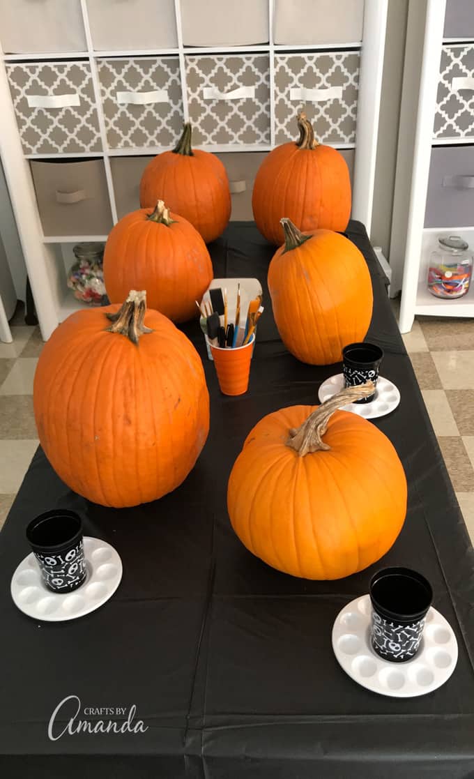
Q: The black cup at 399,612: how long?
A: 0.13 metres
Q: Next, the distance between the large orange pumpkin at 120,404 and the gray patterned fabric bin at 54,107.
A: 2.06 metres
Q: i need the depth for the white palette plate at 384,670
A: 1.37 metres
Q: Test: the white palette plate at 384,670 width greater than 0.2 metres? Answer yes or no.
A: no
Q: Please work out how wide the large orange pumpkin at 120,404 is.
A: 0.32 metres
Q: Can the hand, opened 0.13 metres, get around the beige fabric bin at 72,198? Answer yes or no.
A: no
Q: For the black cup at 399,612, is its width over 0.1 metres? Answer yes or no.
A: no
